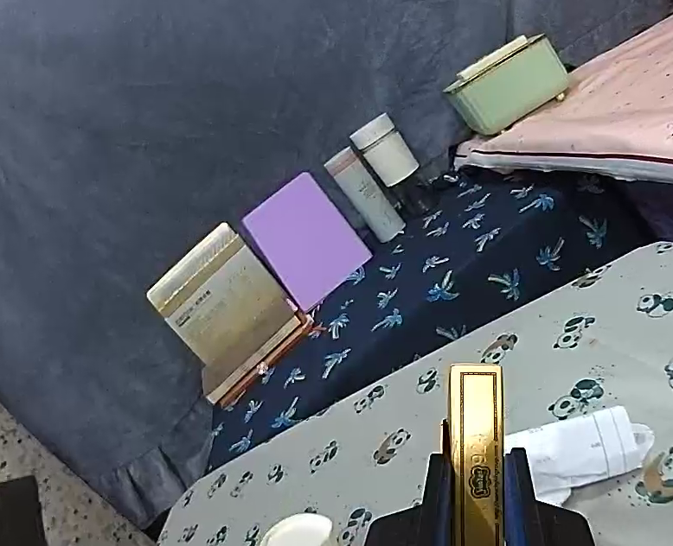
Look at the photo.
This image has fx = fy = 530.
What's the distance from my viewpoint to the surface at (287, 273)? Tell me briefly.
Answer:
I'd estimate 0.994 m.
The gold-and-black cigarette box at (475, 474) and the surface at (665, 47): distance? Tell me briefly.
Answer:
About 0.906 m apart.
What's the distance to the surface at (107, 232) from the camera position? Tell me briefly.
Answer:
I'd estimate 0.952 m.
